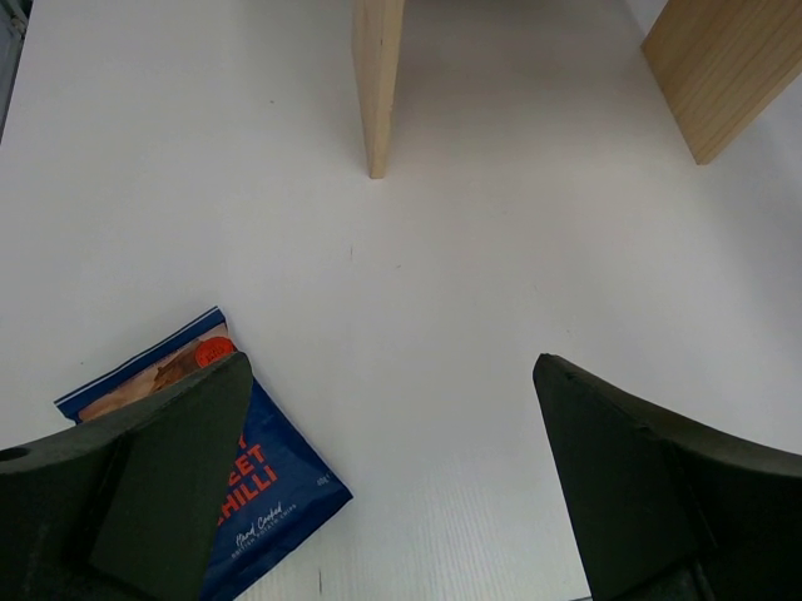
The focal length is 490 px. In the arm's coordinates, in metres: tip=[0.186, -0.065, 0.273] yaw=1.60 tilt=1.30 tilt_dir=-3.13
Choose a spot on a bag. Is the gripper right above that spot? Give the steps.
Bag: at (285, 493)
Going straight down, the gripper lands at: (366, 469)
Error right in the picture ≈ -0.059 m
Error up in the picture ≈ -0.022 m
Picture right, in the arm's axes = (cos(yaw), sin(yaw)) = (cos(1.60), sin(1.60)) = (-0.029, 1.000)
Picture up, in the arm's axes = (-sin(yaw), cos(yaw)) = (-1.000, -0.029)
Move = error right × picture right + error up × picture up = -0.059 × (-0.029, 1.000) + (-0.022) × (-1.000, -0.029) = (0.024, -0.058) m
Goal = tip + move = (0.186, -0.065) + (0.024, -0.058) = (0.210, -0.123) m
Length of the move = √(0.024² + (-0.058)²) = 0.063 m
Lined up (within 0.02 m)? 0.063 ≥ 0.02, so no
